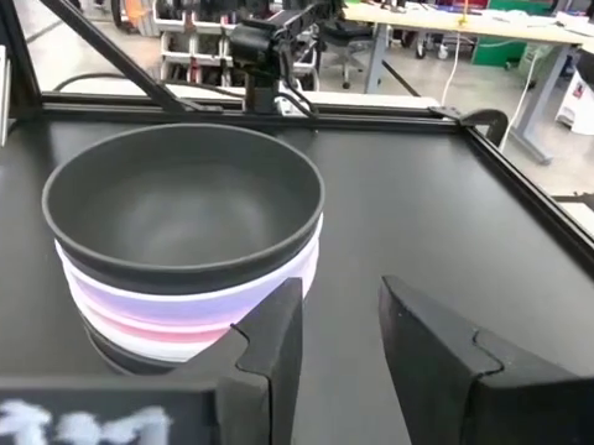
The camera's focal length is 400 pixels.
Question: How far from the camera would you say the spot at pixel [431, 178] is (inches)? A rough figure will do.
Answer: 23in

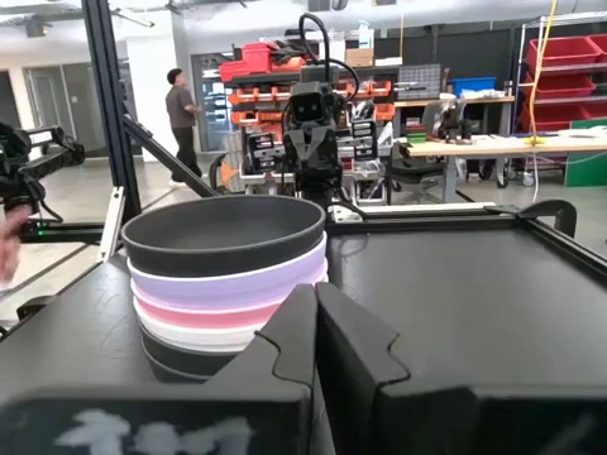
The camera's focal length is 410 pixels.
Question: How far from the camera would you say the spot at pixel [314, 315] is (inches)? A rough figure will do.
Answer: 3in

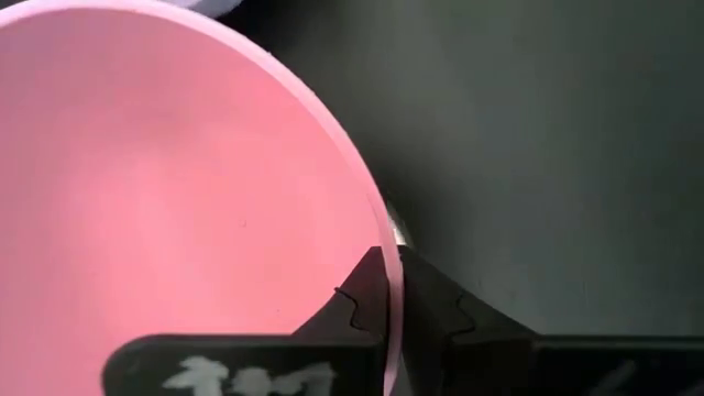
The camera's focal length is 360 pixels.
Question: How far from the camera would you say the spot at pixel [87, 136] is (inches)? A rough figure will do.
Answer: 5in

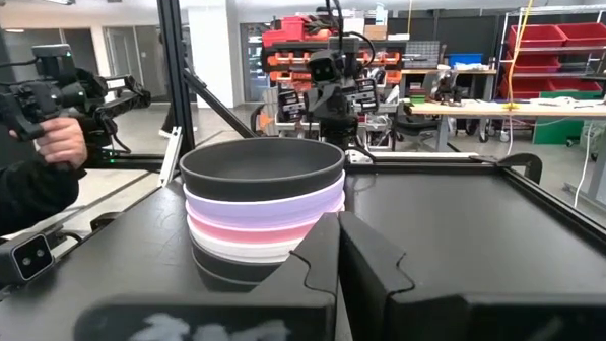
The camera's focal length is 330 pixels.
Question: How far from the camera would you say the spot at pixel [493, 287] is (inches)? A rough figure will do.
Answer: 14in

